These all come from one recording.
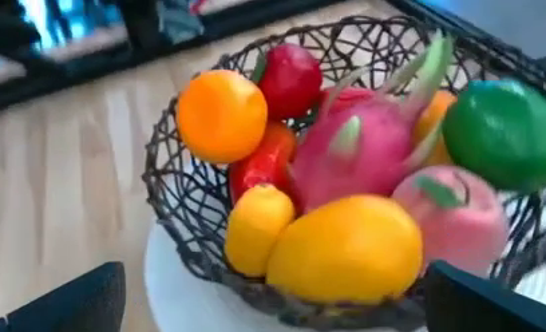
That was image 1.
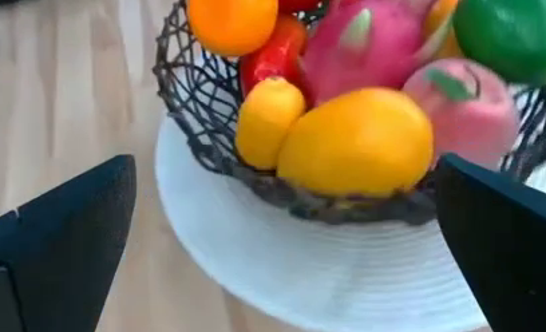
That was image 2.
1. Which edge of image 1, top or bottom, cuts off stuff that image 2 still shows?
Bottom.
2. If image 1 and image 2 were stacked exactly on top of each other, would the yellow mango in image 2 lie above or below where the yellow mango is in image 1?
Above.
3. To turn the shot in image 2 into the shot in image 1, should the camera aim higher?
Yes.
